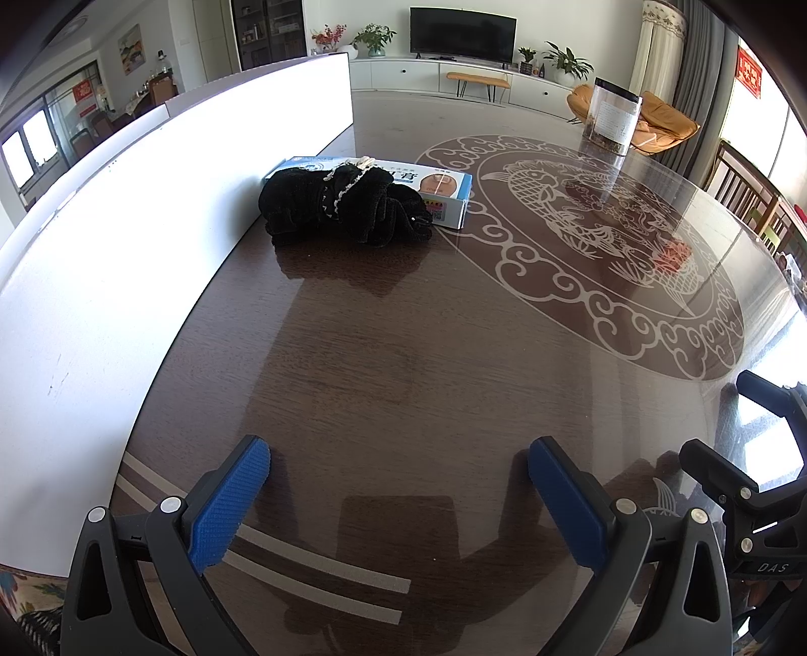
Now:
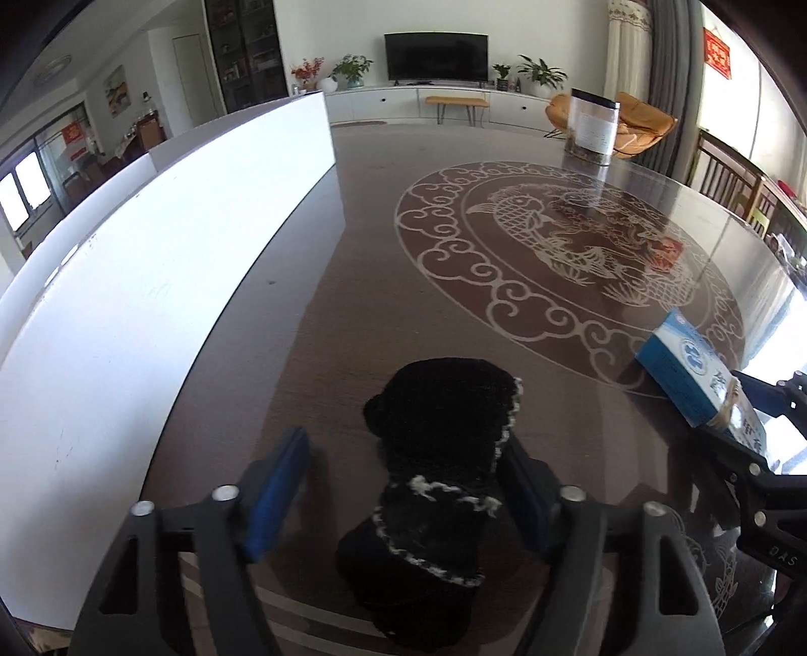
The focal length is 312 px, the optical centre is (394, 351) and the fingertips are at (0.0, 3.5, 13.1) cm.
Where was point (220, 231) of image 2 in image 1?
[229, 177]
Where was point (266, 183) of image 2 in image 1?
[281, 134]
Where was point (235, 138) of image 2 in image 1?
[253, 85]
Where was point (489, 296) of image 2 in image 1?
[499, 255]
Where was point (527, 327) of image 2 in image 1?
[534, 287]
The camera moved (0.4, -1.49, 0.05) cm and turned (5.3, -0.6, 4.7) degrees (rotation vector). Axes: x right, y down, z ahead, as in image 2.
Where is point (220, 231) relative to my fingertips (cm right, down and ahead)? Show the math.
Match in image 1: (229, 177)
Lens distortion: too large to triangulate
Depth ≈ 17.4 cm
Right of the camera ≈ -11.7 cm
Down from the camera ≈ -8.0 cm
Offset = (right, down, depth) - fingertips = (-11.7, -8.0, 17.4) - (0.0, 3.5, 13.1) = (-11.7, -11.5, 4.3) cm
Between the fingers? no
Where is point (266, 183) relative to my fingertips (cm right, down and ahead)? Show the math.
Match in image 1: (281, 134)
Lens distortion: too large to triangulate
Depth ≈ 21.6 cm
Right of the camera ≈ -10.7 cm
Down from the camera ≈ -13.9 cm
Offset = (right, down, depth) - fingertips = (-10.7, -13.9, 21.6) - (0.0, 3.5, 13.1) = (-10.7, -17.4, 8.5) cm
Between the fingers? no
